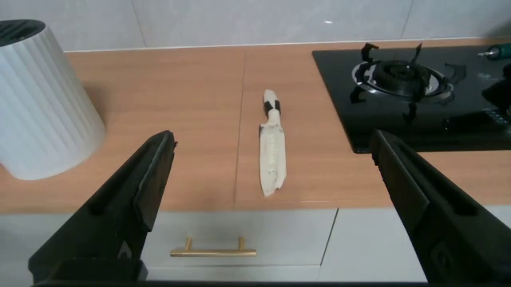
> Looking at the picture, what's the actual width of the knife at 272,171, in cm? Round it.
About 4 centimetres, judging by the image.
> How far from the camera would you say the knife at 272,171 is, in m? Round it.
Its depth is about 0.35 metres.
